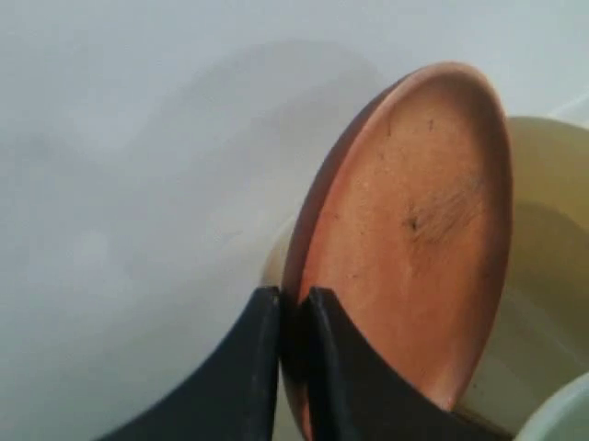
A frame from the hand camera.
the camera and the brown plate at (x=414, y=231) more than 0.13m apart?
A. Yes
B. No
A. Yes
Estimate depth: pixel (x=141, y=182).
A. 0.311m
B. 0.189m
B. 0.189m
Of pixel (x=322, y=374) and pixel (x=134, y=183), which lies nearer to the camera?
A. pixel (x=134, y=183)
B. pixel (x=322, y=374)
B. pixel (x=322, y=374)
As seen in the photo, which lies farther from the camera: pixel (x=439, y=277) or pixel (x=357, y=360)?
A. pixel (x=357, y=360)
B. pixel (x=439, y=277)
B. pixel (x=439, y=277)
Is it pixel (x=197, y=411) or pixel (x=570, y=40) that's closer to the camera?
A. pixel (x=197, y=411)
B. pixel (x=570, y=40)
A. pixel (x=197, y=411)
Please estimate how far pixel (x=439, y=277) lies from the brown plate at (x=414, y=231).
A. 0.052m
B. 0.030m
B. 0.030m
